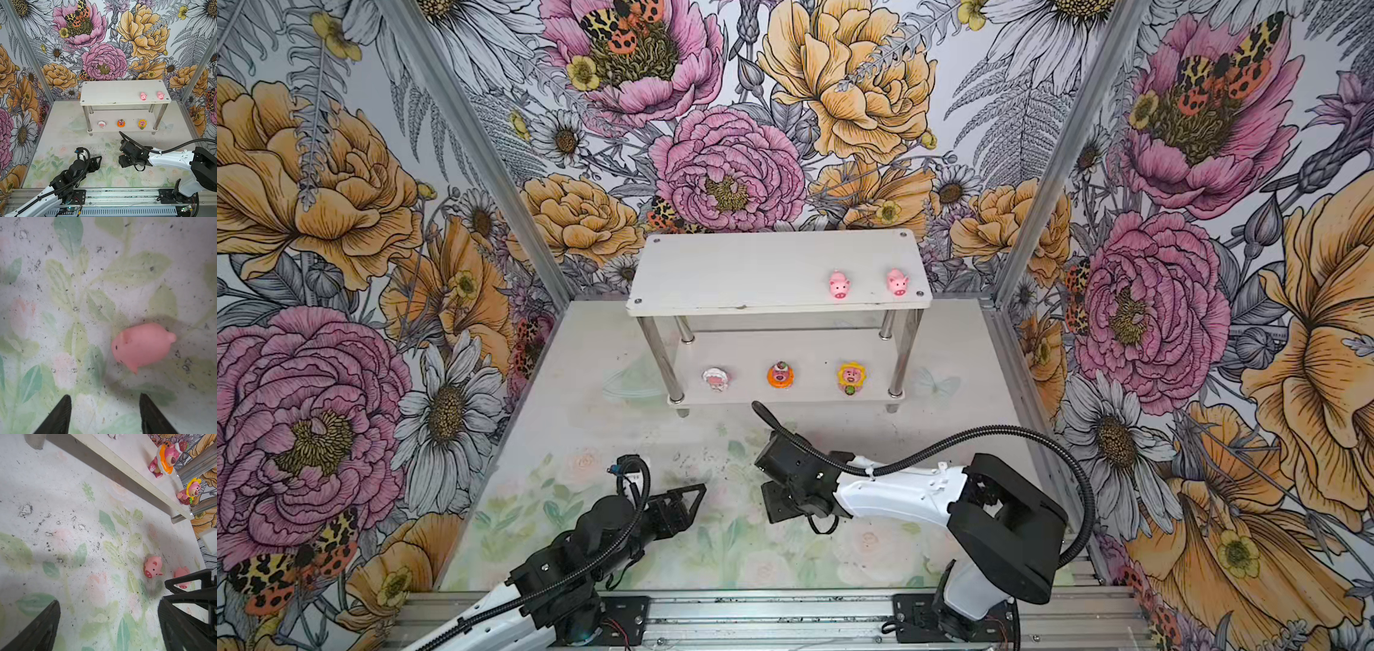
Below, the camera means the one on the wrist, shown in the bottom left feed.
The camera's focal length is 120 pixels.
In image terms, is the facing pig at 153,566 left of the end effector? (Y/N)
N
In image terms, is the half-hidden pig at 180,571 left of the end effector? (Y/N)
N
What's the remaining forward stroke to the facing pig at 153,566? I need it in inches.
approx. 5.3 inches
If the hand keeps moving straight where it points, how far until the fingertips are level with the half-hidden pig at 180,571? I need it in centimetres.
approx. 19.0 centimetres
